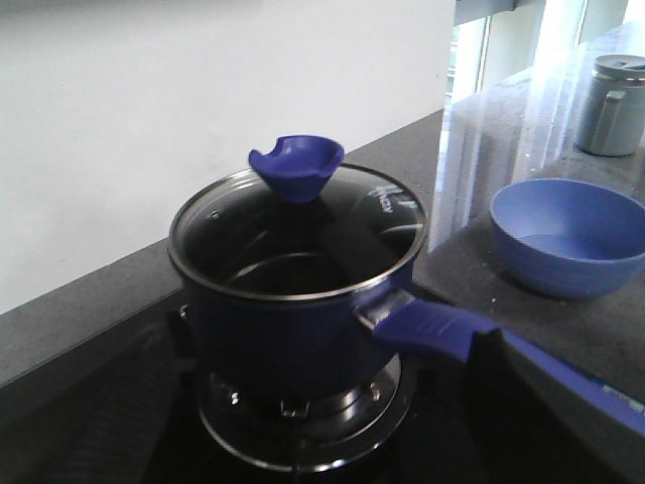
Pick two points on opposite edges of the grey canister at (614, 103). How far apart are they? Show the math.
Real span: about 14.7 cm
Opposite edges: (606, 156), (623, 54)
Span in pixels = sqrt((623 - 606)^2 + (156 - 54)^2) = 103 px
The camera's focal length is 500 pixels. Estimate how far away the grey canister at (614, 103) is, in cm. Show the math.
Depth = focal length * real span / span in pixels = 500 * 14.7 / 103 = 71.4 cm
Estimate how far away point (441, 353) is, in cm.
23.2
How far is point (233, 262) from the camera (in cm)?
30.9
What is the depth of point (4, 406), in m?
0.397
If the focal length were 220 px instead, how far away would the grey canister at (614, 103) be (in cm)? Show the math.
Depth = focal length * real span / span in pixels = 220 * 14.7 / 103 = 31.4 cm
